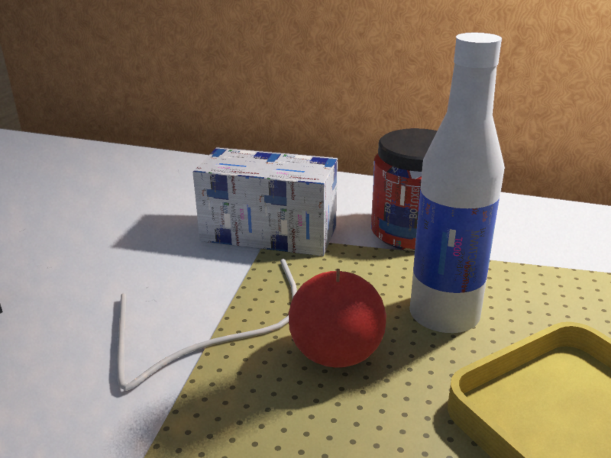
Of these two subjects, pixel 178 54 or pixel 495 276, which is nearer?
pixel 495 276

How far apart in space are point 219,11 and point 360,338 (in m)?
0.553

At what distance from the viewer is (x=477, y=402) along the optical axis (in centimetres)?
43.9

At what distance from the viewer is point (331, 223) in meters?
0.638

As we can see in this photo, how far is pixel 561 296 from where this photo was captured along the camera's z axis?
1.822 ft

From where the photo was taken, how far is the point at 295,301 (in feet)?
1.516

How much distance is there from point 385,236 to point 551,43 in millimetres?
312

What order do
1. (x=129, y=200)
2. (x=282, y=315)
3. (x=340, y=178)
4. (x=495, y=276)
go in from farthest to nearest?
(x=340, y=178), (x=129, y=200), (x=495, y=276), (x=282, y=315)

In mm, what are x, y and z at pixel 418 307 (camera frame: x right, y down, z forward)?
(94, 65, 519)

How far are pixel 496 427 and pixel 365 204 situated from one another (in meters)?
0.368

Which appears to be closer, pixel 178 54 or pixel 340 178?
pixel 340 178

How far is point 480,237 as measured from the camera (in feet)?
1.545

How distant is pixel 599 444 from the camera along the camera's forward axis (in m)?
0.406

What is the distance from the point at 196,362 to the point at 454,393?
0.645ft

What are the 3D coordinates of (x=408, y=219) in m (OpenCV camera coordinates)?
(0.100, -0.009, 0.603)

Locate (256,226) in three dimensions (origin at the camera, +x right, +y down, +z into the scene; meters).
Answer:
(-0.049, -0.003, 0.620)

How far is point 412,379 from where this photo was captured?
46.4cm

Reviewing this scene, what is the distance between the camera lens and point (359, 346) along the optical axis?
1.456 feet

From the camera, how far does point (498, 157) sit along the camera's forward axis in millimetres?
452

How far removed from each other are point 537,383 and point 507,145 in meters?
0.407

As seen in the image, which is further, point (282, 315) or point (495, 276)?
point (495, 276)

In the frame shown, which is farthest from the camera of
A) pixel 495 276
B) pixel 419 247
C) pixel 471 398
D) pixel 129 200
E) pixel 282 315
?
pixel 129 200

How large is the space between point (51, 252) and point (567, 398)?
494mm
